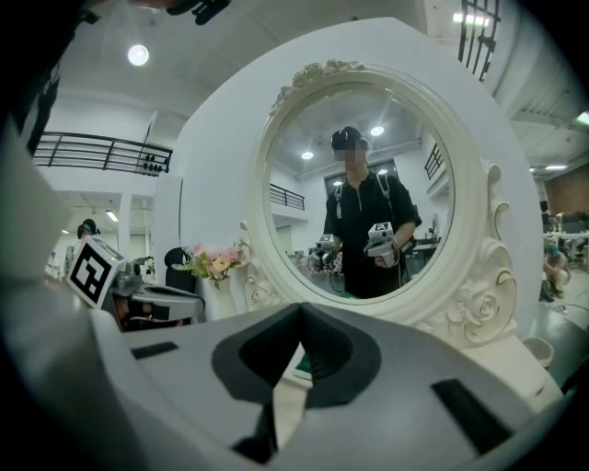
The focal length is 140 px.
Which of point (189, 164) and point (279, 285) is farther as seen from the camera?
point (189, 164)

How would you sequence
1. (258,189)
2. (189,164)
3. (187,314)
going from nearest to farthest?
(187,314), (258,189), (189,164)

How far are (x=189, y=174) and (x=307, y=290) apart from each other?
1379 mm

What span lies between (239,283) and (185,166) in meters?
1.451

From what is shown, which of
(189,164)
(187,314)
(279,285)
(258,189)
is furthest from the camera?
(189,164)

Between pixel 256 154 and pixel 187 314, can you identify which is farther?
pixel 256 154

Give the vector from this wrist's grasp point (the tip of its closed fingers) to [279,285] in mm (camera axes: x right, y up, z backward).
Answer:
(-38, -75, -225)

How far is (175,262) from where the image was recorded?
807 millimetres

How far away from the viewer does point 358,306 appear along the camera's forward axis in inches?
9.73

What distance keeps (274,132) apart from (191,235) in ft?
2.856

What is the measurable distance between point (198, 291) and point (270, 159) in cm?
93.4

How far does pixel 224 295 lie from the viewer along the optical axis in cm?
41.6

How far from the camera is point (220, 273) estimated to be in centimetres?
36.4

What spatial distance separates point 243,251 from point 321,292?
260 mm

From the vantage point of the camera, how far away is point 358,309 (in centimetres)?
24.1

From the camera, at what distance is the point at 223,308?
40.7 centimetres

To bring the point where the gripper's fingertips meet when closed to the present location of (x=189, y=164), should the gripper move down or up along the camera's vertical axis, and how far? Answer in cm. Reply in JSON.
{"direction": "up", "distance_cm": 71.5}

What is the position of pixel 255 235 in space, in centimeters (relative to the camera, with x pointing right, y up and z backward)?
(-12.0, -0.2, -38.7)

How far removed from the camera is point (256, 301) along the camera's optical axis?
0.373 m

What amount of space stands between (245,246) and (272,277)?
0.138 meters

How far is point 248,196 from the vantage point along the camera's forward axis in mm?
409

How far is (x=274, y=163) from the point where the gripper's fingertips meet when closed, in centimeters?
41.5

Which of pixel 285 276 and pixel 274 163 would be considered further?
pixel 274 163

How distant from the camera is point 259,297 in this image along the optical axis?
36.2 centimetres

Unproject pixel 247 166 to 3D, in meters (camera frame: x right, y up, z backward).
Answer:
(-0.163, 0.219, -0.410)

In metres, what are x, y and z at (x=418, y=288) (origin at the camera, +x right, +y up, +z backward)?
(0.209, -0.093, -0.186)
